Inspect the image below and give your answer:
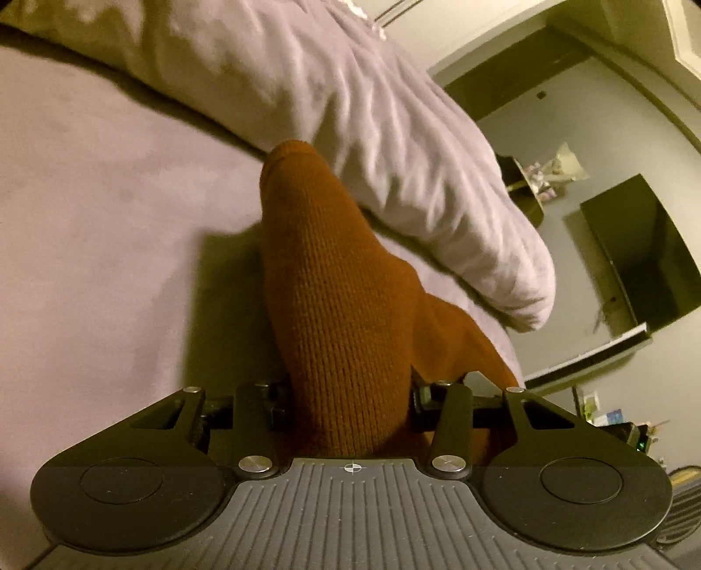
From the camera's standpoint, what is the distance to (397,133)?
355 mm

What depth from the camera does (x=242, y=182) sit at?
284mm

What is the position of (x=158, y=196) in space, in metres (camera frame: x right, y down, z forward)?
(-0.150, -0.072, 0.214)

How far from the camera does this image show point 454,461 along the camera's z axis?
6.1 cm

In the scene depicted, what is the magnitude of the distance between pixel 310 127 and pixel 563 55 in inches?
147.20

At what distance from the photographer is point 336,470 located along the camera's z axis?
6.0cm

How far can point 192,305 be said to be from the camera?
20.7 centimetres

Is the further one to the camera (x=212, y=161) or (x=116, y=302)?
(x=212, y=161)

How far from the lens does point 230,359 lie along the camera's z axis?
0.211m

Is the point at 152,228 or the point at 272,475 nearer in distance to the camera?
the point at 272,475

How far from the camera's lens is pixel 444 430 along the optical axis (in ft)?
0.239

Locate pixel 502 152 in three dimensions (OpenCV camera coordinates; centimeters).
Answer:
(133.0, -120.5, 247.7)

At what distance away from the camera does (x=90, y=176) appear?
17.2 cm

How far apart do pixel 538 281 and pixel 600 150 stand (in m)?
2.194

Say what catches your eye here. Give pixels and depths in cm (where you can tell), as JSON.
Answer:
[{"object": "rumpled pale duvet", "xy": [373, 110], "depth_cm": 32.9}, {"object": "dark screen", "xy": [644, 250]}, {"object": "rust-brown knitted garment", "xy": [342, 307]}, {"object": "lilac bed sheet", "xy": [110, 219], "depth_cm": 17.8}]

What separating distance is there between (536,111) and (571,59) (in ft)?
3.036

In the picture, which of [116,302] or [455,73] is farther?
[455,73]

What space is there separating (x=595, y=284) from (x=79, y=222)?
88.06 inches
